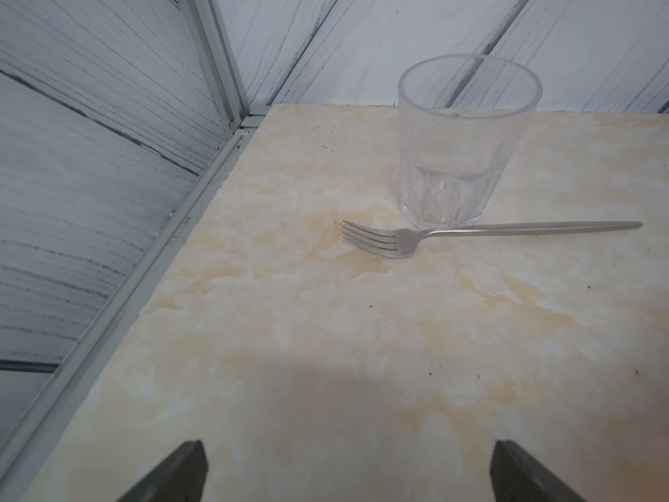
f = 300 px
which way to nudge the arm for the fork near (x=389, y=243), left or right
right
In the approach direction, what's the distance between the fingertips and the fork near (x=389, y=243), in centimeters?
14.7
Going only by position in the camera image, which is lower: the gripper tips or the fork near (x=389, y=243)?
the gripper tips
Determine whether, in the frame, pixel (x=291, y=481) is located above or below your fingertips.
below
